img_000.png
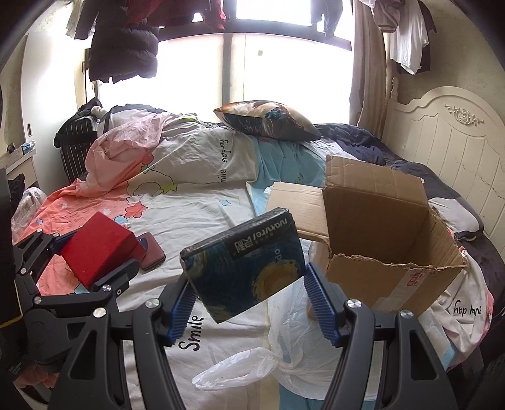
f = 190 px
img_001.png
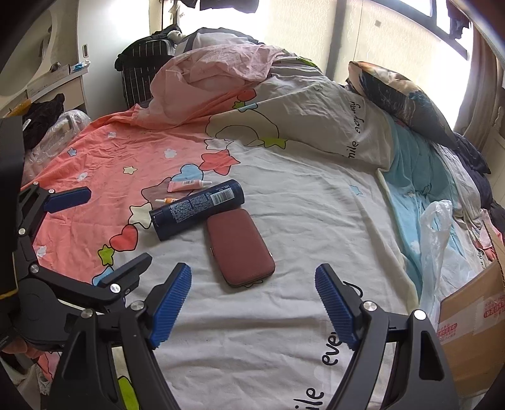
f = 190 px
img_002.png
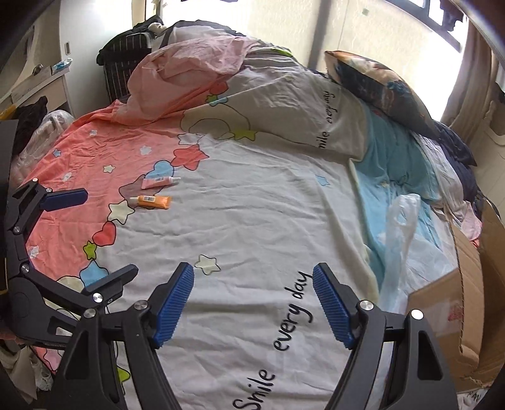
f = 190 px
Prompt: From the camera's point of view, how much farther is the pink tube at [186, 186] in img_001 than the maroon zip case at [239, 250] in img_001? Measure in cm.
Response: approx. 7.7 cm

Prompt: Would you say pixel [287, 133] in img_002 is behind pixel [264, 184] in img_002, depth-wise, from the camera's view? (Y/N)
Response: Y

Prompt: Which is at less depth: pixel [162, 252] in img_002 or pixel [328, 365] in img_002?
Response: pixel [328, 365] in img_002

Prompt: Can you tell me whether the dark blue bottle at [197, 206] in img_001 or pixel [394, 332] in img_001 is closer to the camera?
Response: pixel [394, 332] in img_001

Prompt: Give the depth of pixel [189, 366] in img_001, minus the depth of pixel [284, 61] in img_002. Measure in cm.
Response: -26.4 cm

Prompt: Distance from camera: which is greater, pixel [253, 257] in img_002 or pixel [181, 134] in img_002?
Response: pixel [181, 134] in img_002

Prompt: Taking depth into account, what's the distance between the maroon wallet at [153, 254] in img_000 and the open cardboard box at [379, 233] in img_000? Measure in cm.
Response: approx. 46.1 cm

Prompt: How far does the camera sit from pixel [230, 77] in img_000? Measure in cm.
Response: approx. 114.3 cm

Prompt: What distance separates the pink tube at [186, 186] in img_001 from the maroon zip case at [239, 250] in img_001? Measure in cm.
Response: approx. 15.0 cm

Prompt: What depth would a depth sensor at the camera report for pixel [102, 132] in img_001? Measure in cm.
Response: approx. 42.3 cm

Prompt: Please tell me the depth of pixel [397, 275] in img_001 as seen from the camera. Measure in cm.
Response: approx. 21.0 cm

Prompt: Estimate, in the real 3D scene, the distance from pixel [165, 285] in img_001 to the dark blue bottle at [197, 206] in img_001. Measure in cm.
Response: approx. 16.9 cm

